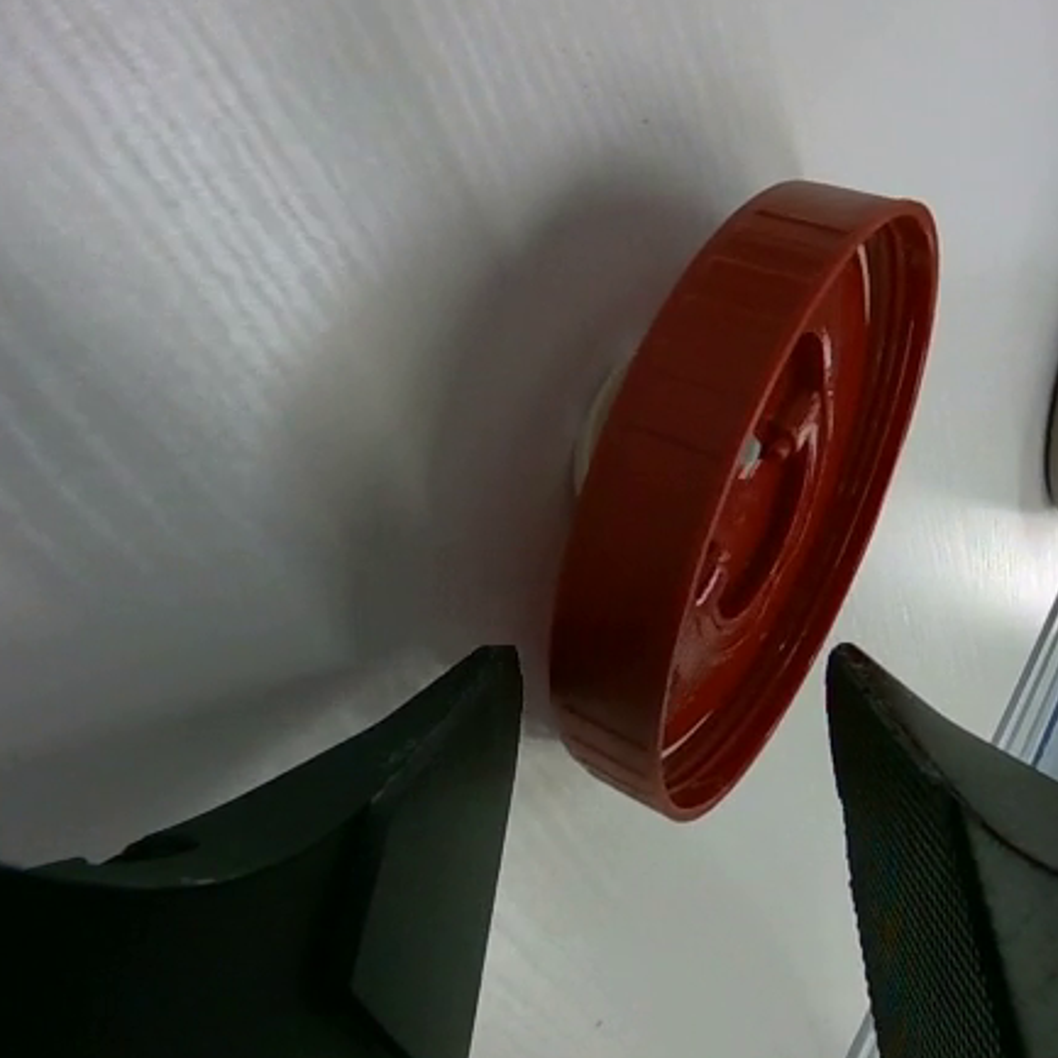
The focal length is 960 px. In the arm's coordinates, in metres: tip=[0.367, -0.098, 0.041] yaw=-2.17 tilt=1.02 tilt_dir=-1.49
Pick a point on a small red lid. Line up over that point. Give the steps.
Small red lid: at (780, 455)
Going straight down, the gripper lands at: (534, 627)
Offset right in the picture ≈ 0.050 m
Offset up in the picture ≈ 0.024 m
Picture right, in the arm's axes = (cos(yaw), sin(yaw)) = (cos(-2.17), sin(-2.17)) = (-0.564, -0.826)
Picture up, in the arm's axes = (-sin(yaw), cos(yaw)) = (0.826, -0.564)
Move = offset right × picture right + offset up × picture up = 0.050 × (-0.564, -0.826) + 0.024 × (0.826, -0.564) = (-0.008, -0.055) m
Target = tip + move = (0.367, -0.098) + (-0.008, -0.055) = (0.359, -0.153) m
Distance to move = √((-0.008)² + (-0.055)²) = 0.056 m
Lined up before the move (within 0.02 m)? 0.056 ≥ 0.02, so no
